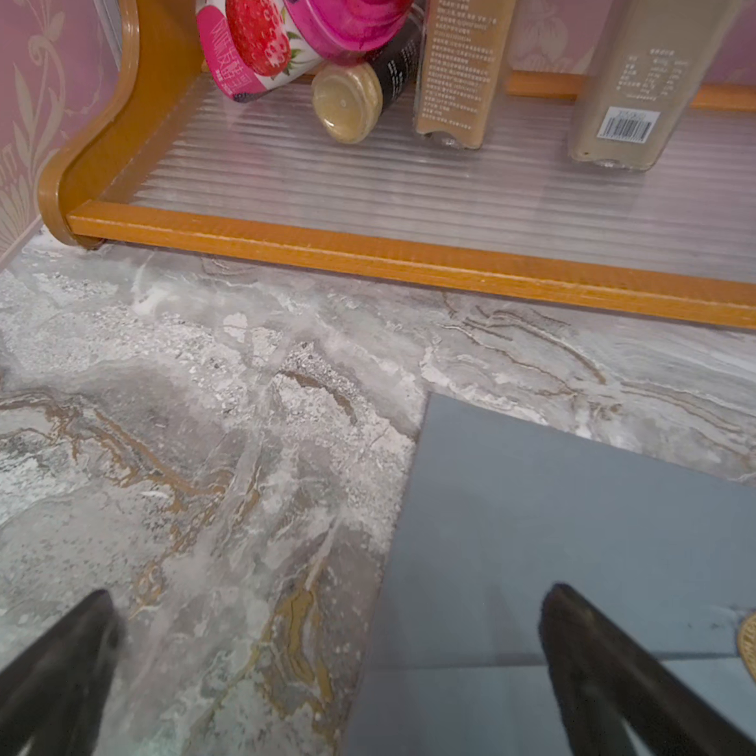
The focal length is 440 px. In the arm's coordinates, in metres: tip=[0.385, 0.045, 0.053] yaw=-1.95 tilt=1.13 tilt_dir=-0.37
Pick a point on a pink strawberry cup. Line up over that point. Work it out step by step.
Pink strawberry cup: at (253, 37)
Spot straight below the gripper: (332, 637)
Gap right in the picture ≈ -0.040 m
Gap up in the picture ≈ 0.235 m
Picture right, in the arm's axes = (cos(yaw), sin(yaw)) = (cos(-1.95), sin(-1.95)) = (-0.370, -0.929)
Picture up, in the arm's axes = (-sin(yaw), cos(yaw)) = (0.929, -0.370)
Move = gap right × picture right + gap up × picture up = -0.040 × (-0.370, -0.929) + 0.235 × (0.929, -0.370) = (0.233, -0.050) m
New position = tip + move = (0.385, 0.045) + (0.233, -0.050) = (0.618, -0.005) m
Length of the move = √(0.233² + (-0.050)²) = 0.238 m
Already lined up (within 0.02 m)? 0.238 ≥ 0.02, so no
